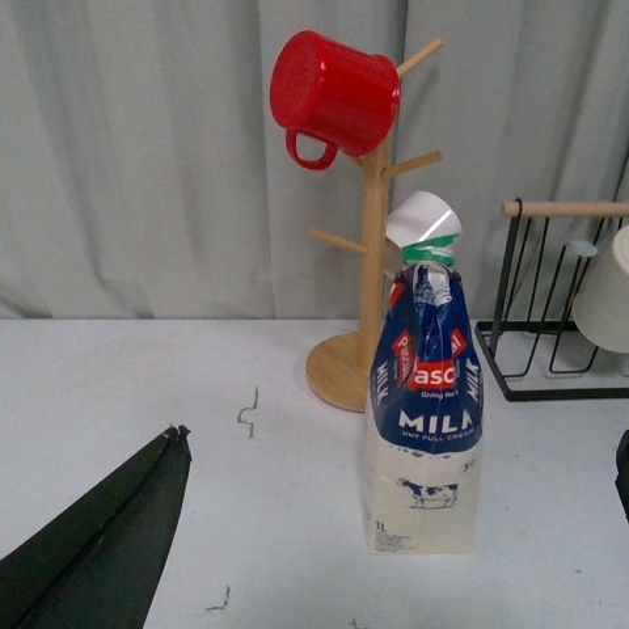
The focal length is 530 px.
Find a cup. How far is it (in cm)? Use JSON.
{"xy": [336, 95], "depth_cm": 34.5}
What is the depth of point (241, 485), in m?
0.42
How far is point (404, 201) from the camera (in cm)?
52.1
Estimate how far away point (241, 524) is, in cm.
38.6
